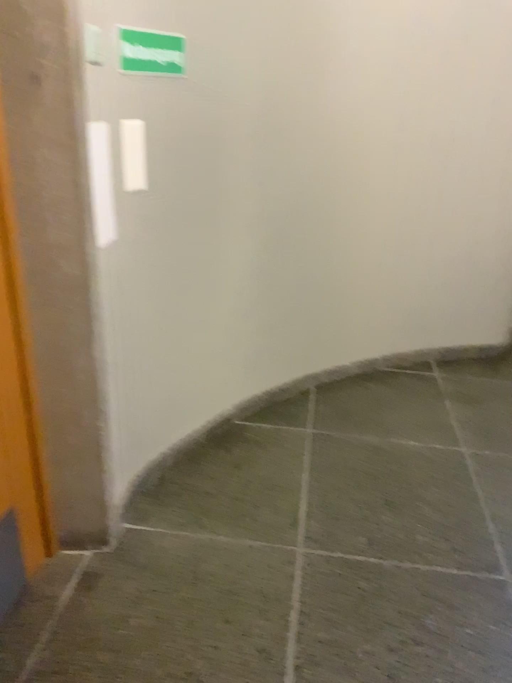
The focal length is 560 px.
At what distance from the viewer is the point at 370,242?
2.86m

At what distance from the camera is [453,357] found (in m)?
3.33

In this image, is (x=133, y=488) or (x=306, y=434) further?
(x=306, y=434)

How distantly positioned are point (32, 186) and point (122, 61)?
0.50 meters

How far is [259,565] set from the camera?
1811 mm

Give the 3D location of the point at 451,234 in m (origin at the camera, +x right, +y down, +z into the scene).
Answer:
(1.06, -0.54, 3.06)

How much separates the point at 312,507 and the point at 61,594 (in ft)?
2.93

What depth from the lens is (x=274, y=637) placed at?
158 cm

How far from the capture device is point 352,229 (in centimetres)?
276

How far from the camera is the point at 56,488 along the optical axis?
175cm

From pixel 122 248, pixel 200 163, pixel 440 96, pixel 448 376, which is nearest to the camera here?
pixel 122 248

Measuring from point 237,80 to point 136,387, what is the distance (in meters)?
1.17

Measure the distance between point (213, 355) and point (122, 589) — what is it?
3.29 feet

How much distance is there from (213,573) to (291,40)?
194cm

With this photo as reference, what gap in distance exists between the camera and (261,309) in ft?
8.39

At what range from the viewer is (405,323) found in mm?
3176

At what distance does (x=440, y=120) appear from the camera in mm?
2756

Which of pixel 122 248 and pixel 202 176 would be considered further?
pixel 202 176

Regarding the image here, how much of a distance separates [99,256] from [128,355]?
40 cm

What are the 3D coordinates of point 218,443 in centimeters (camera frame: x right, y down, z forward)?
(-16, 47, 243)

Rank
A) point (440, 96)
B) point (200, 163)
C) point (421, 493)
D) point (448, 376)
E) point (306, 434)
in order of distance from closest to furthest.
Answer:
point (200, 163)
point (421, 493)
point (306, 434)
point (440, 96)
point (448, 376)

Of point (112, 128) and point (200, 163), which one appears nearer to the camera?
point (112, 128)

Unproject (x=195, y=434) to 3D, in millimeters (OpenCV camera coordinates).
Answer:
(-261, 435, 2439)
